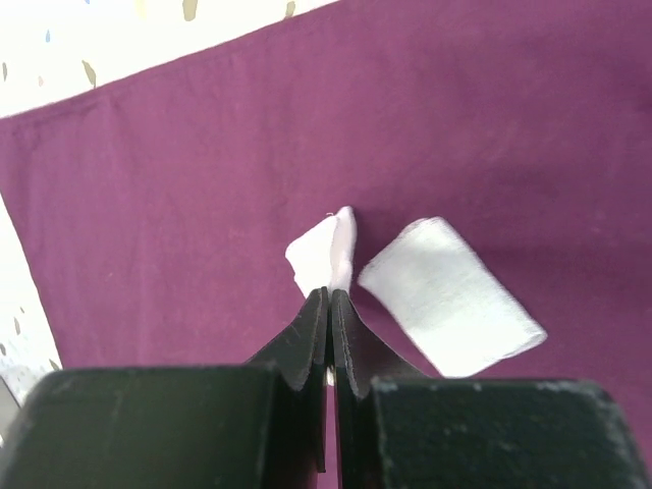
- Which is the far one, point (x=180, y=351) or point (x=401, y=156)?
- Point (x=180, y=351)
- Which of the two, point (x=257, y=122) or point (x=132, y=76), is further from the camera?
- Point (x=132, y=76)
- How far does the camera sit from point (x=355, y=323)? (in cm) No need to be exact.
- 11 cm
